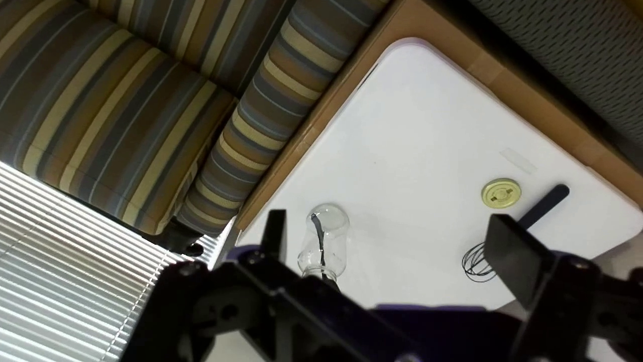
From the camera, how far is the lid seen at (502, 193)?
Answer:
Approximately 0.687 metres.
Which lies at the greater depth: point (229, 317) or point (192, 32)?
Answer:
point (192, 32)
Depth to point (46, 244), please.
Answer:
I'd say 1.194 metres.
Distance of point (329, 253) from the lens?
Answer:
I'd estimate 0.715 metres.
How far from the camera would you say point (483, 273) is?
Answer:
It's roughly 0.820 metres from the lens.
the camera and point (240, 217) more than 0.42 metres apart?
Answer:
yep
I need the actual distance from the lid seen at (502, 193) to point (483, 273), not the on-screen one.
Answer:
0.227 metres or so.
